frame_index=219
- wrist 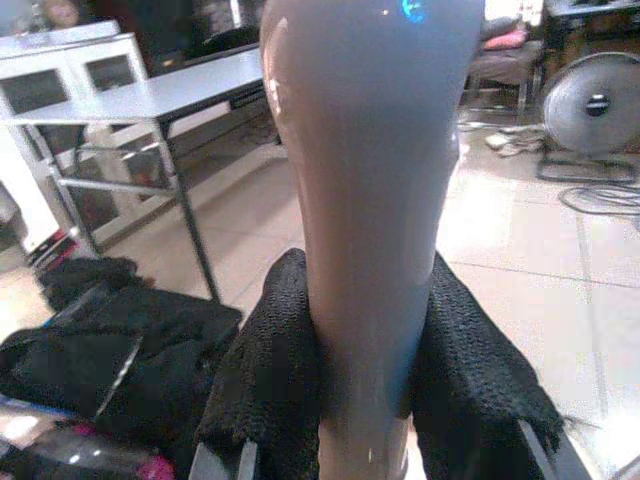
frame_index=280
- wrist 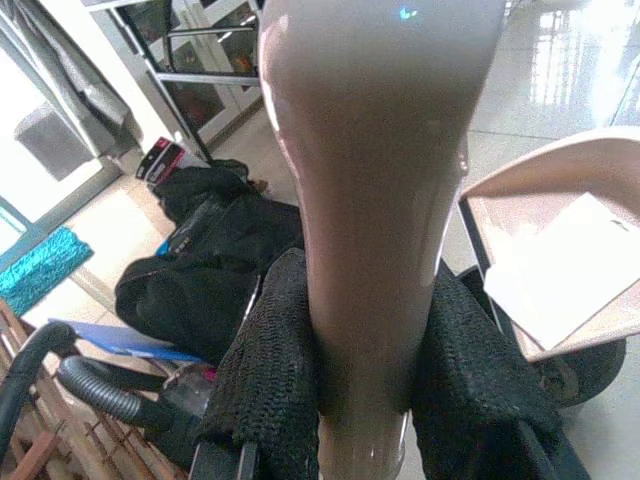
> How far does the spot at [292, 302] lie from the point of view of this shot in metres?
About 0.069 meters.
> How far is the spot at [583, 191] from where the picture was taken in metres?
About 0.474 meters.
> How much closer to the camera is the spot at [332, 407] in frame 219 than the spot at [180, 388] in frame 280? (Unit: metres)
0.558 meters.
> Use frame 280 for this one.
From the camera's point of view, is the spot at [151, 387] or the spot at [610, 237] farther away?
The spot at [151, 387].
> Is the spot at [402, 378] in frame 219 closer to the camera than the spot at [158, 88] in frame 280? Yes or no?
Yes.
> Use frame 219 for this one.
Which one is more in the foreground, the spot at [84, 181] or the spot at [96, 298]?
The spot at [96, 298].
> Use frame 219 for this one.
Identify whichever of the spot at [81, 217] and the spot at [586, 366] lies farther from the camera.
The spot at [81, 217].
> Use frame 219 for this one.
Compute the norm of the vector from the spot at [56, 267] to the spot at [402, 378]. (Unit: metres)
About 1.239 meters.
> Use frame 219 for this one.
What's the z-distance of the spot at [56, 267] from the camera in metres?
About 1.074 meters.
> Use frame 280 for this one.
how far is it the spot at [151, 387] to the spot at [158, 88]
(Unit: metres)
About 1.097 meters.
